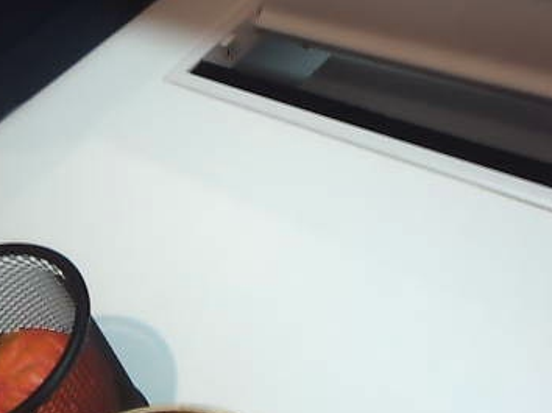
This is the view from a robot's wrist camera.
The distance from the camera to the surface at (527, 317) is 33.1 centimeters.
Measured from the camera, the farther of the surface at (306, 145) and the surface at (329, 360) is the surface at (306, 145).
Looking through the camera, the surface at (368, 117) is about 44.9 centimeters away.
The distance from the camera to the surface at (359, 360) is 33.1 centimeters.
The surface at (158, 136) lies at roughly 47.7 centimeters from the camera.
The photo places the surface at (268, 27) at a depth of 54.9 centimeters.
